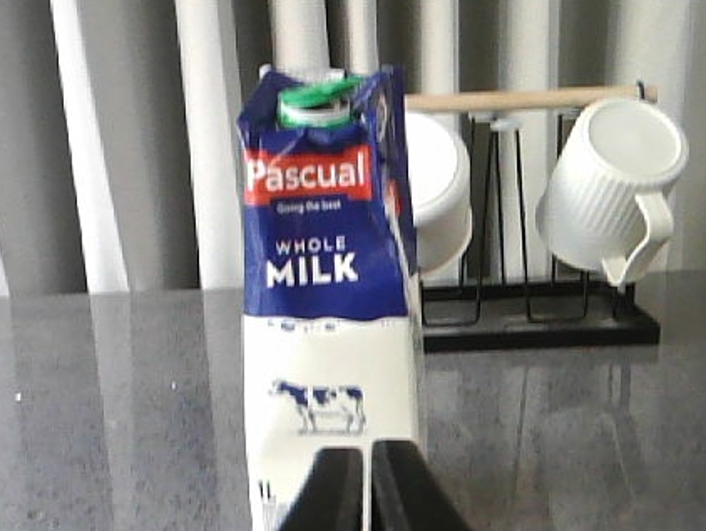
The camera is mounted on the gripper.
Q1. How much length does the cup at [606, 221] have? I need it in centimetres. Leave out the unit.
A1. 11.8

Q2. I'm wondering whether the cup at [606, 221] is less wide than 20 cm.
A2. Yes.

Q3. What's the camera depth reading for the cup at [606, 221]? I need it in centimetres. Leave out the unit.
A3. 54.7

